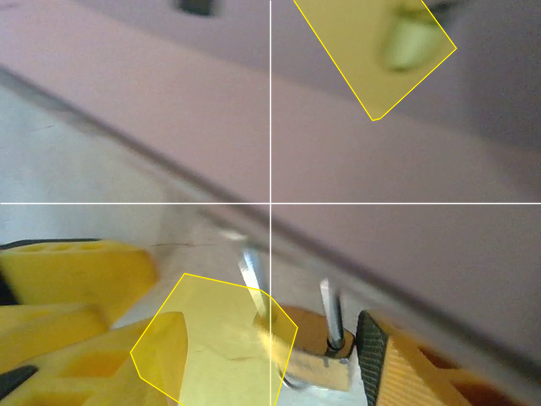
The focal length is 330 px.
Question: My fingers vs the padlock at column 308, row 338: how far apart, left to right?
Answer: 12 mm right

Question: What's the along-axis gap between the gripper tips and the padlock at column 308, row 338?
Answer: 7 mm

